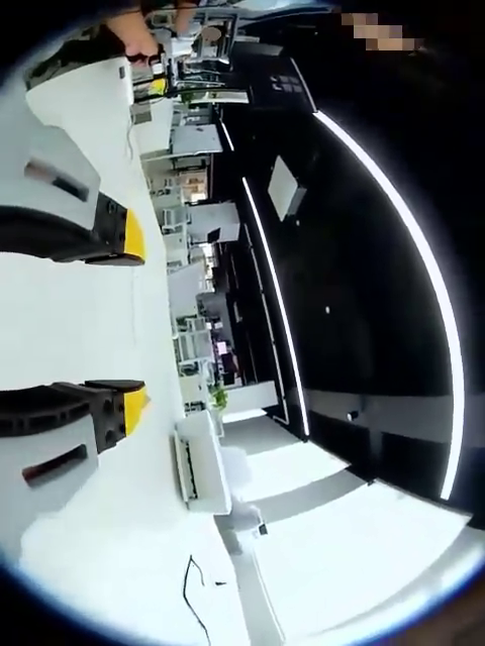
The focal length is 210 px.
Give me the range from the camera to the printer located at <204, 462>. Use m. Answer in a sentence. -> The printer located at <204, 462> sits about 0.64 meters away.
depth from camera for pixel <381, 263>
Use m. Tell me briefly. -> 1.83 meters from the camera.
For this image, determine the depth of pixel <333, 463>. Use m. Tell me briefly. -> 2.73 meters from the camera.
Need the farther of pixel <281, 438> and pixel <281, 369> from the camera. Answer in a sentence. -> Pixel <281, 369> sits farther back.
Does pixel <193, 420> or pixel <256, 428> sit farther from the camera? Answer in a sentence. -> Pixel <256, 428> lies farther out.
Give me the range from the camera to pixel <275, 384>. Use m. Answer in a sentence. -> I'd say 5.78 meters.
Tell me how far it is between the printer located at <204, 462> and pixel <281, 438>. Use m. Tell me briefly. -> ~4.62 meters
